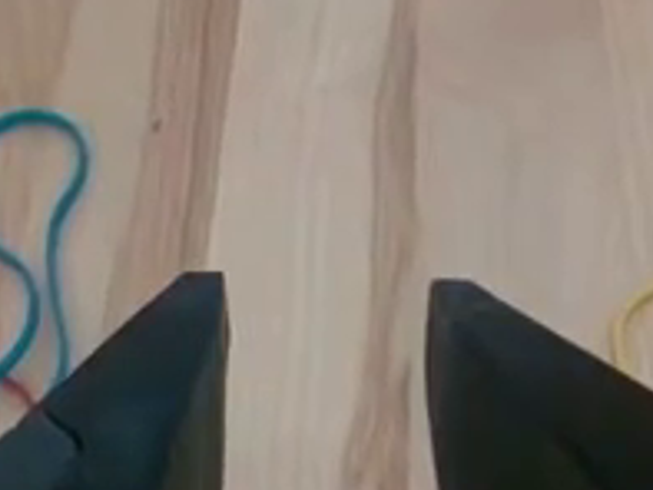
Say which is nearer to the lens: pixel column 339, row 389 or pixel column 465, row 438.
Pixel column 465, row 438

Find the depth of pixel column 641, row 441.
7.5 centimeters

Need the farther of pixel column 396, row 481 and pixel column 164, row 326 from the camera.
Pixel column 396, row 481

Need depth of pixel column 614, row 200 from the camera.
24.8 centimeters

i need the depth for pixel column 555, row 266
24.2 centimeters

